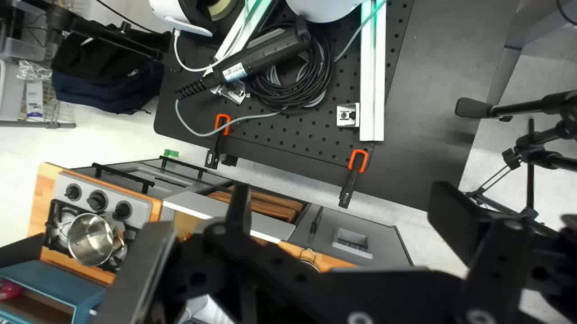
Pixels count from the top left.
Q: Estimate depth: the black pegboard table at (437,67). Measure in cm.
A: 55.8 centimetres
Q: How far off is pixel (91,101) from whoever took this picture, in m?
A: 1.156 metres
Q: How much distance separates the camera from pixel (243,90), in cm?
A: 62.1 centimetres
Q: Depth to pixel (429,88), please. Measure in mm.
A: 563 millimetres
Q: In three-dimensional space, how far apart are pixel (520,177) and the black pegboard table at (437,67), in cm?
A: 86.0 centimetres
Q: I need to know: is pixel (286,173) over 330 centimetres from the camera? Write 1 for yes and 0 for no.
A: 0
